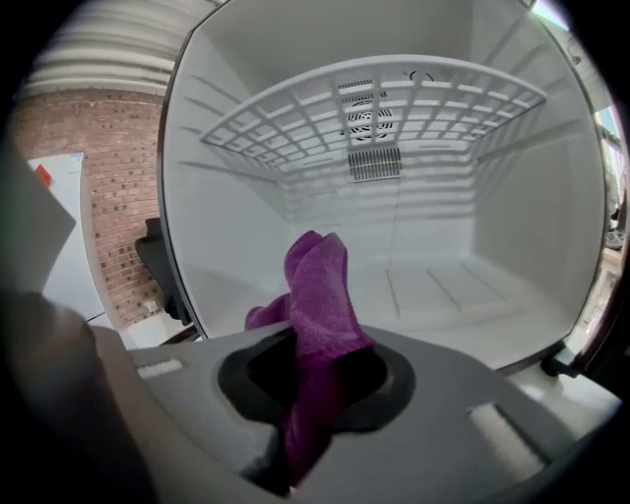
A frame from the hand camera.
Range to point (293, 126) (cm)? About 13.2cm from the camera.
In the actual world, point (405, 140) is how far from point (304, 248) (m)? It's about 0.222m.
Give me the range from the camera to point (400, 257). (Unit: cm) Looks like 23.8cm.
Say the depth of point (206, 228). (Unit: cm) Point (206, 228) sits about 12.9cm away.
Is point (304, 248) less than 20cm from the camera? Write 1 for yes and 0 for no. 1
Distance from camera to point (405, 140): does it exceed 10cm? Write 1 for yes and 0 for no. 1
